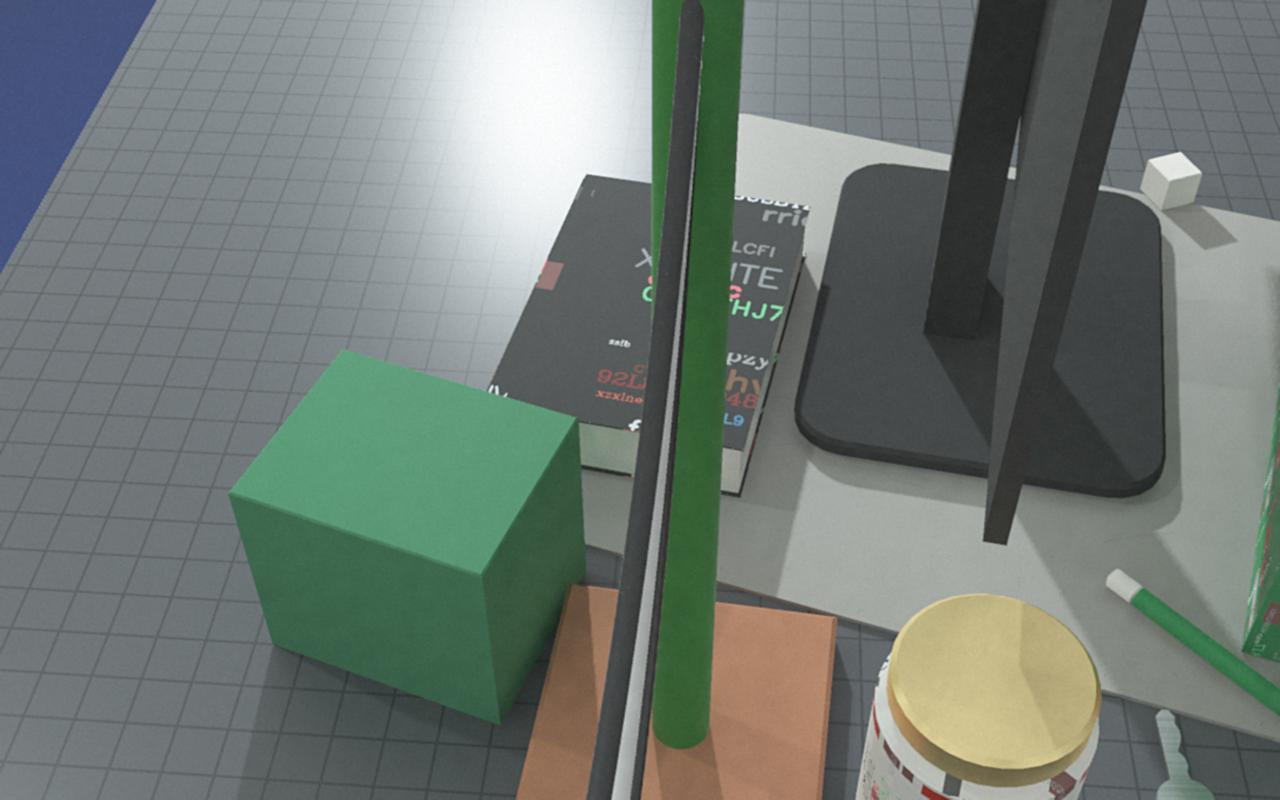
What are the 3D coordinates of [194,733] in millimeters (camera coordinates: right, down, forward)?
(-177, 132, 607)

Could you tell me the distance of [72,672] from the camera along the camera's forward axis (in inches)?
24.74

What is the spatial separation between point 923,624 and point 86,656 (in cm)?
34.9

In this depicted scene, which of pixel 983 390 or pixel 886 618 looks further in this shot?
pixel 983 390

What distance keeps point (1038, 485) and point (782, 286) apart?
15.4cm

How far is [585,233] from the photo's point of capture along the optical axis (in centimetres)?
77.3

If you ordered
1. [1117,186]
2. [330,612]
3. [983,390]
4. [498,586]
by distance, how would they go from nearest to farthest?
[498,586], [330,612], [983,390], [1117,186]

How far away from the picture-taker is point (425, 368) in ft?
2.473

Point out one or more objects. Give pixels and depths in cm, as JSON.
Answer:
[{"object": "box", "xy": [416, 531], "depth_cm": 55.6}, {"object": "block", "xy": [1171, 181], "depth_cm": 82.0}]

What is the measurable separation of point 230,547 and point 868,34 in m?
0.526

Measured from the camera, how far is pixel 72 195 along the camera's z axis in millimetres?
853

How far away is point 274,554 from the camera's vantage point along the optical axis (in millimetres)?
587

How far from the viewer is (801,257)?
0.803 m

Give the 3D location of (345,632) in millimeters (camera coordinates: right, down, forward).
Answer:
(-117, 92, 606)

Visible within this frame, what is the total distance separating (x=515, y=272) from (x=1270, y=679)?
1.349 feet

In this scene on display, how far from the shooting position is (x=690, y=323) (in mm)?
428

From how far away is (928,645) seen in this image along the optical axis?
49.7 centimetres
